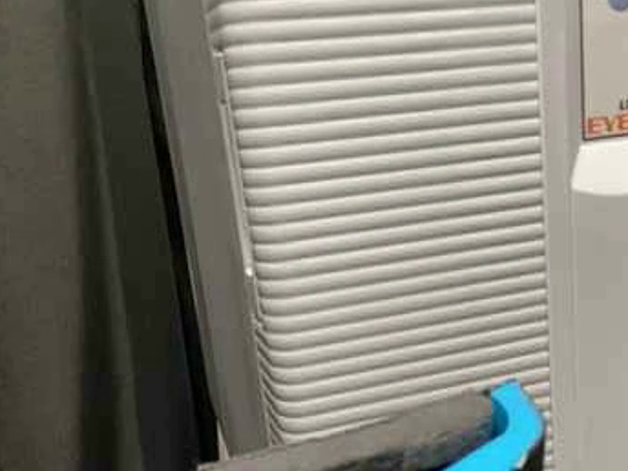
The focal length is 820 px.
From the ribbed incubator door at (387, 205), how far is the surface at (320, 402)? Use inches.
3.3in
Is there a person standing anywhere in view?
No, nobody is visible.
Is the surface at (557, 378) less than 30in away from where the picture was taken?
yes
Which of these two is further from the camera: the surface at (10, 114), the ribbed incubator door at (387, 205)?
the surface at (10, 114)
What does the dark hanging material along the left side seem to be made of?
Fabric
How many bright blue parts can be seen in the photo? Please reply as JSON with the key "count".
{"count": 1}
